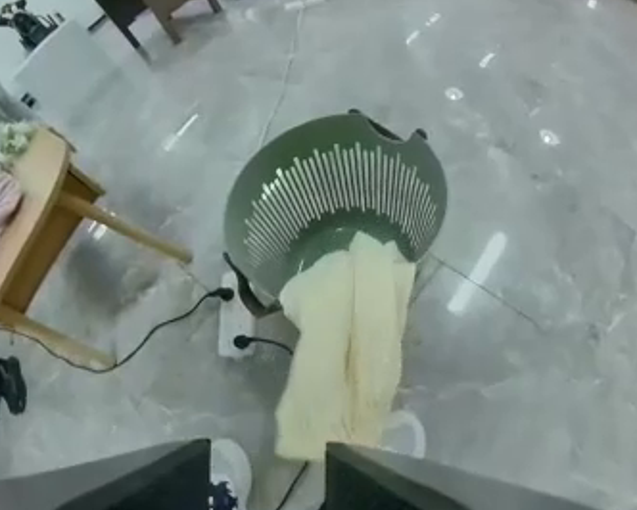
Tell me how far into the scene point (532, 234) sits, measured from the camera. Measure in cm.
Point (532, 234) sits about 66.0 cm away.
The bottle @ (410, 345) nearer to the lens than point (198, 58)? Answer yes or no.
There isn't a bottle in this view.
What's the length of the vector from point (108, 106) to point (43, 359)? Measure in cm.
It's about 174.6 cm.
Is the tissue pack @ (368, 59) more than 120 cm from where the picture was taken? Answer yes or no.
I don't see a tissue pack.
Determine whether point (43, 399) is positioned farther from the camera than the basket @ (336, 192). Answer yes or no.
Yes.
